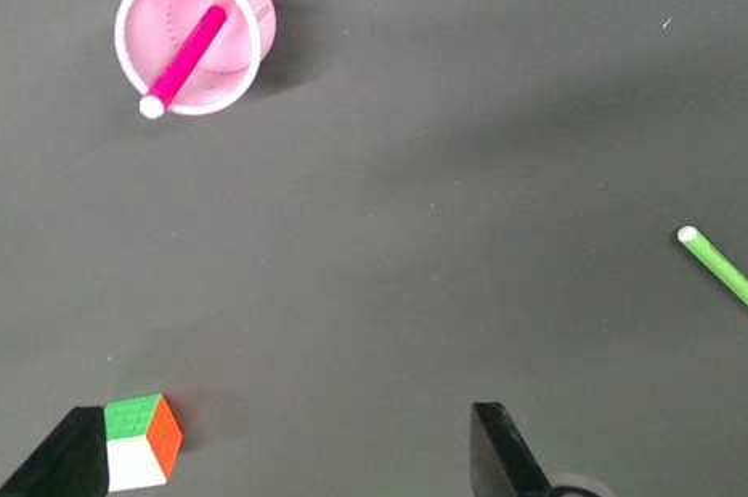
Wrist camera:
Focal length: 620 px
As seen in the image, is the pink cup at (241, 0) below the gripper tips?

No.

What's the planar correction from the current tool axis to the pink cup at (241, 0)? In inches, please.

The sideways and vertical offset from the gripper's axis to the pink cup at (241, 0) is 1.7 inches to the left and 6.7 inches up.

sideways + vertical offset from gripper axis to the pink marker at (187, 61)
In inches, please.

It's 3.2 inches to the left and 5.3 inches up.

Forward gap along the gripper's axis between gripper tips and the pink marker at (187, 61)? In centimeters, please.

Close to 23.9 centimeters.

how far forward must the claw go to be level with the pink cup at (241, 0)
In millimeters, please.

It's 223 millimeters.

